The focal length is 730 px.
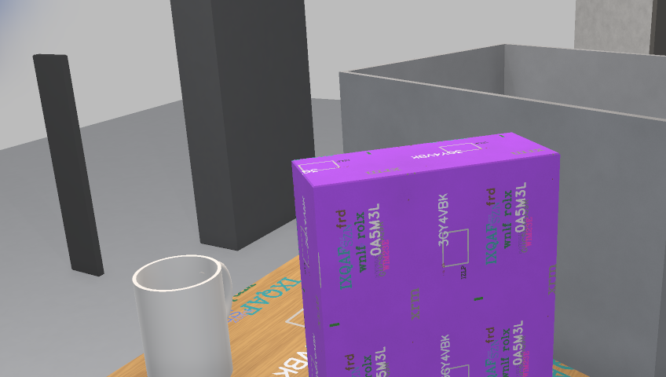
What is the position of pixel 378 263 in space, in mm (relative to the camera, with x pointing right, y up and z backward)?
(27, -46, -446)

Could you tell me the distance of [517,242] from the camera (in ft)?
1.53

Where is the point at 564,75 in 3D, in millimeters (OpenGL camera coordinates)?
(270, 133, -857)

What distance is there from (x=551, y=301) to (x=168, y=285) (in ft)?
1.08

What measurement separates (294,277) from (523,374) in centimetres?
36.4

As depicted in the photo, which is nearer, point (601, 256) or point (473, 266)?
point (473, 266)

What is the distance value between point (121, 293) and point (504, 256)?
256.7 cm

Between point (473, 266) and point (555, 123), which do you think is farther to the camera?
point (555, 123)

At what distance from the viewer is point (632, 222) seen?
53.3cm

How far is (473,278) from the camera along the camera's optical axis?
46.6 cm

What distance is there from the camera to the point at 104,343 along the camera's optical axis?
8.084 ft

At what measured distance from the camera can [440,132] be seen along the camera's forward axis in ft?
2.22

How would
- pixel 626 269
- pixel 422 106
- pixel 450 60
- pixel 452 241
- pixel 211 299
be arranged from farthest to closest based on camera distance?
pixel 450 60 > pixel 422 106 > pixel 211 299 > pixel 626 269 > pixel 452 241

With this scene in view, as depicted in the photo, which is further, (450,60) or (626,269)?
(450,60)

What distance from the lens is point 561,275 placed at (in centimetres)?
59.9

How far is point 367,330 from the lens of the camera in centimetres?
45.7

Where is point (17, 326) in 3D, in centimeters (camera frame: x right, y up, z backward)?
(-112.8, -49.3, -262.2)

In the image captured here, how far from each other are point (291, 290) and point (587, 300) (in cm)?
32.0

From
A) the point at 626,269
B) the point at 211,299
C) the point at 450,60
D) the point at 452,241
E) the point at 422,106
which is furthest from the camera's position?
the point at 450,60

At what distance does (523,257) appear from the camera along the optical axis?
472 millimetres

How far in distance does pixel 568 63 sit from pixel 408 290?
498mm

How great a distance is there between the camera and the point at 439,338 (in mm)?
473

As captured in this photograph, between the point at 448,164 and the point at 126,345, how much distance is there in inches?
86.53
